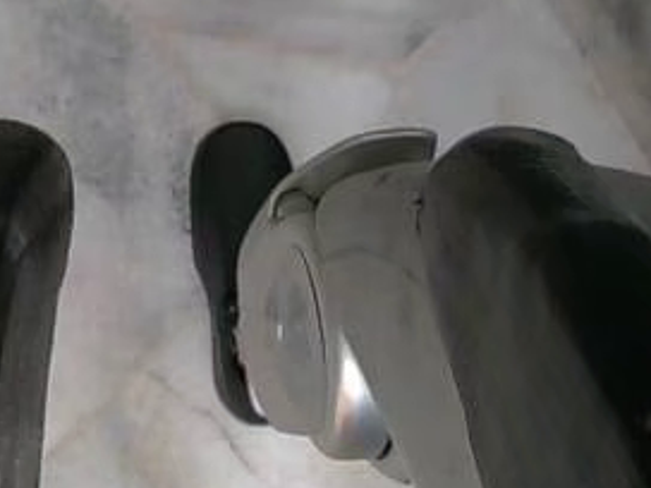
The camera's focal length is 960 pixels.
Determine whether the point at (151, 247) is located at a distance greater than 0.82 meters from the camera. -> No.
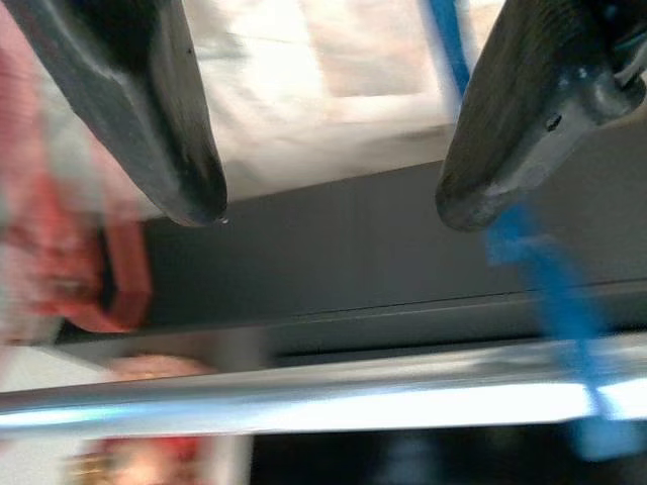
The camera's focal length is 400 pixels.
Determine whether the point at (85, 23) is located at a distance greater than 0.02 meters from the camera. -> Yes.
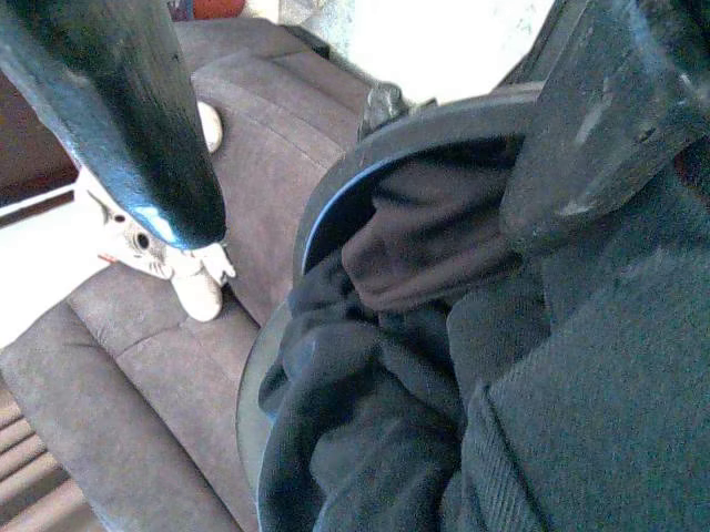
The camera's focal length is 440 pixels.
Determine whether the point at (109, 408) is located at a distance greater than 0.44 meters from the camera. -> Yes.
